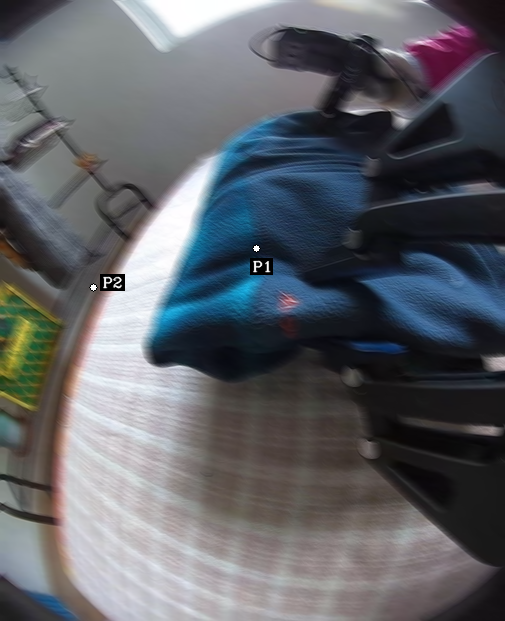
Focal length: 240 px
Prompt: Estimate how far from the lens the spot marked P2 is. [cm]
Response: 115.9

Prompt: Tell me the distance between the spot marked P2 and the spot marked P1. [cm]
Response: 136.4

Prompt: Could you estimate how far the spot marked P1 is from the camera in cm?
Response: 14.0

